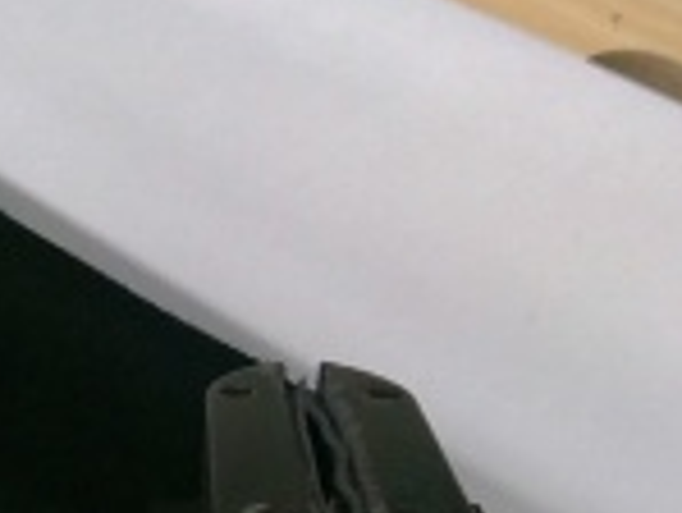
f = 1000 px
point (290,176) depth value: 28.0 cm
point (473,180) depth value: 28.3 cm
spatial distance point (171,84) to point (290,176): 4.9 cm
